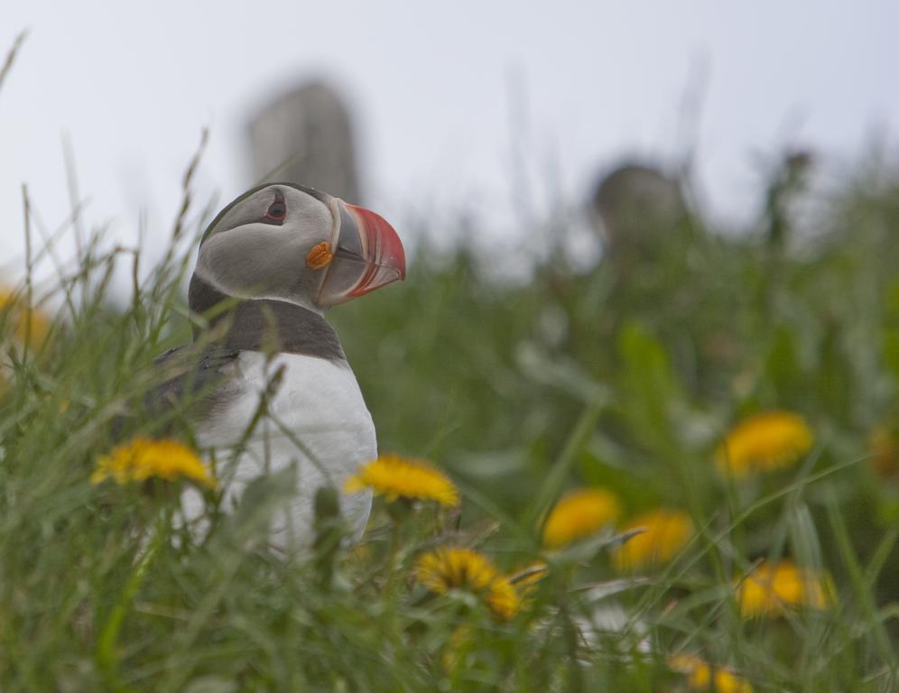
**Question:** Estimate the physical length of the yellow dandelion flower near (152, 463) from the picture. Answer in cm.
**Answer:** 4.0 centimetres

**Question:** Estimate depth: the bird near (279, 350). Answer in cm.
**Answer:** 73.2 centimetres

